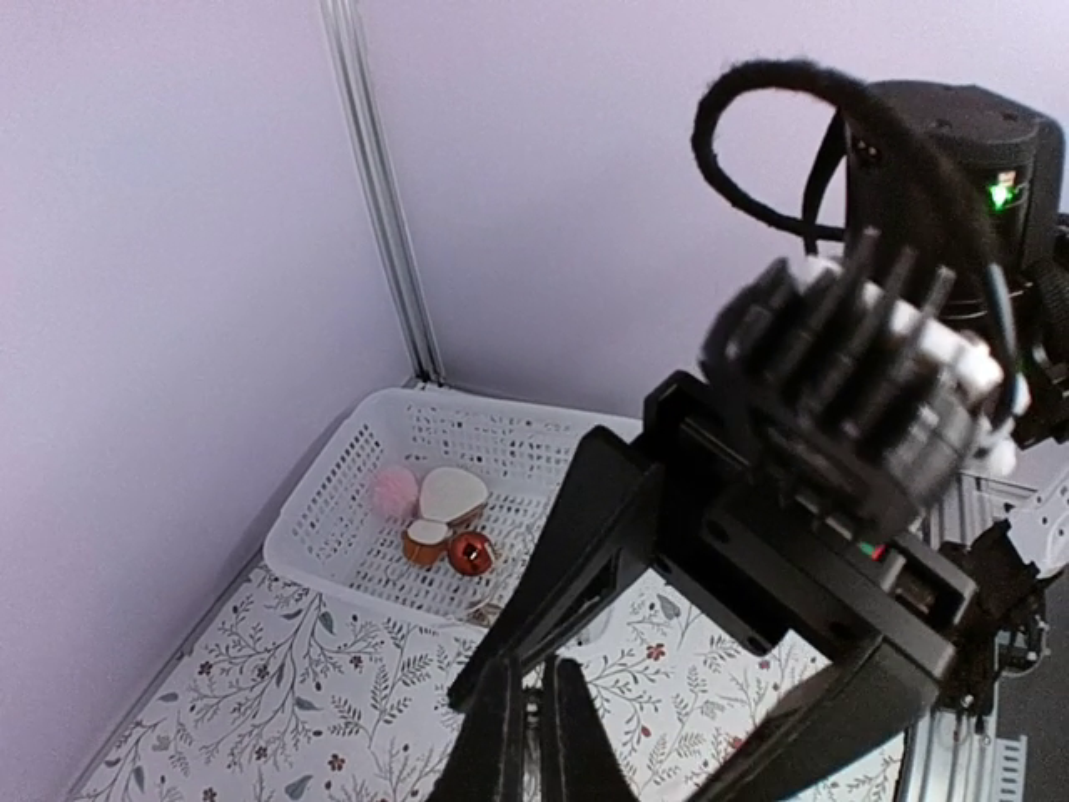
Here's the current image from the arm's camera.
<question>If the basket located at (328, 543) were pushed sideways toward the image's nearest edge, would it go left or right?
1. left
2. right</question>
<answer>1. left</answer>
<question>Tapping the basket located at (328, 543) on its left edge sends it which way, away from the centre or toward the centre of the image?
1. away from the centre
2. toward the centre</question>
<answer>2. toward the centre</answer>
